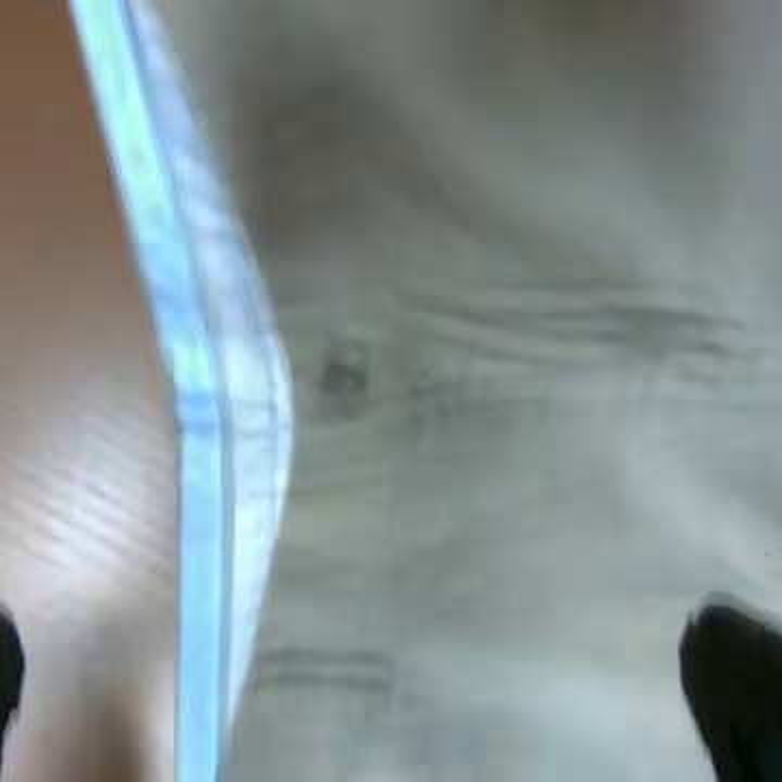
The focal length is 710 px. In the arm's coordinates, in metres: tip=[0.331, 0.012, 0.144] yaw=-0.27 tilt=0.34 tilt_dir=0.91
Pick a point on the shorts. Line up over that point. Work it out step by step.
Shorts: pixel (587, 370)
Where the gripper would land: (291, 426)
Error right in the image ~ 0.107 m
Error up in the image ~ 0.019 m
Image right, in the arm's axes = (cos(yaw), sin(yaw)) = (cos(-0.27), sin(-0.27)) = (0.964, -0.267)
Image up, in the arm's axes = (-sin(yaw), cos(yaw)) = (0.267, 0.964)
Move = error right * image right + error up * image up = 0.107 * (0.964, -0.267) + 0.019 * (0.267, 0.964) = (0.108, -0.010) m
Target = tip + move = (0.331, 0.012) + (0.108, -0.010) = (0.439, 0.002) m
Length of the move = sqrt(0.108**2 + (-0.010)**2) = 0.108 m
Lined up before the move (within 0.02 m)? 0.108 >= 0.02, so no
